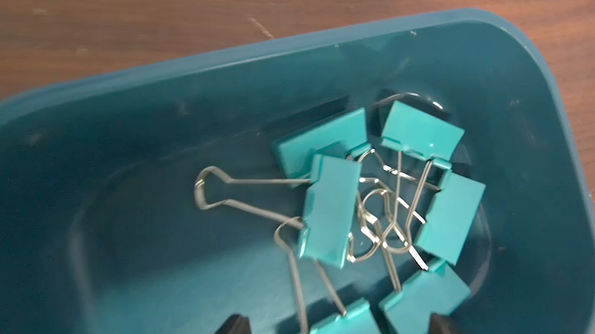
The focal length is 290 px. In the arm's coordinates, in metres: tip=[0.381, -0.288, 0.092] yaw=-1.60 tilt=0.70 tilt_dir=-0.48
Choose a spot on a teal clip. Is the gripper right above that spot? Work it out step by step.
Teal clip: pixel (336, 174)
Spot straight below the gripper: (293, 268)
Gap right in the image ≈ 0.018 m
Gap up in the image ≈ 0.047 m
Image right, in the arm's axes = (cos(yaw), sin(yaw)) = (cos(-1.60), sin(-1.60)) = (-0.029, -1.000)
Image up, in the arm's axes = (-sin(yaw), cos(yaw)) = (1.000, -0.029)
Move = gap right * image right + gap up * image up = 0.018 * (-0.029, -1.000) + 0.047 * (1.000, -0.029) = (0.046, -0.019) m
Target = tip + move = (0.381, -0.288) + (0.046, -0.019) = (0.427, -0.307) m
Distance to move = sqrt(0.046^2 + (-0.019)^2) = 0.050 m
Lined up (within 0.02 m)? 0.050 >= 0.02, so no
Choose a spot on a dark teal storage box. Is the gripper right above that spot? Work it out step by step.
Dark teal storage box: pixel (84, 278)
Spot straight below the gripper: (293, 268)
Gap right in the image ≈ -0.089 m
Gap up in the image ≈ 0.004 m
Image right, in the arm's axes = (cos(yaw), sin(yaw)) = (cos(-1.60), sin(-1.60)) = (-0.029, -1.000)
Image up, in the arm's axes = (-sin(yaw), cos(yaw)) = (1.000, -0.029)
Move = gap right * image right + gap up * image up = -0.089 * (-0.029, -1.000) + 0.004 * (1.000, -0.029) = (0.007, 0.089) m
Target = tip + move = (0.381, -0.288) + (0.007, 0.089) = (0.388, -0.199) m
Distance to move = sqrt(0.007^2 + 0.089^2) = 0.089 m
Lined up (within 0.02 m)? 0.089 >= 0.02, so no
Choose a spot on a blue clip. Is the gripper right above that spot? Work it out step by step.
Blue clip: pixel (450, 214)
Spot straight below the gripper: (293, 268)
Gap right in the image ≈ 0.095 m
Gap up in the image ≈ 0.026 m
Image right, in the arm's axes = (cos(yaw), sin(yaw)) = (cos(-1.60), sin(-1.60)) = (-0.029, -1.000)
Image up, in the arm's axes = (-sin(yaw), cos(yaw)) = (1.000, -0.029)
Move = gap right * image right + gap up * image up = 0.095 * (-0.029, -1.000) + 0.026 * (1.000, -0.029) = (0.023, -0.096) m
Target = tip + move = (0.381, -0.288) + (0.023, -0.096) = (0.404, -0.384) m
Distance to move = sqrt(0.023^2 + (-0.096)^2) = 0.099 m
Lined up (within 0.02 m)? 0.099 >= 0.02, so no
